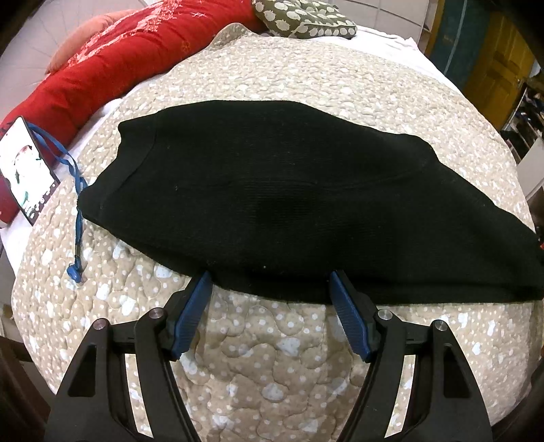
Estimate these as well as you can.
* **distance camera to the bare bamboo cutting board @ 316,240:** bare bamboo cutting board not found
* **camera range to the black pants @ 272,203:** 11.7cm
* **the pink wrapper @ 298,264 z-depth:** not found
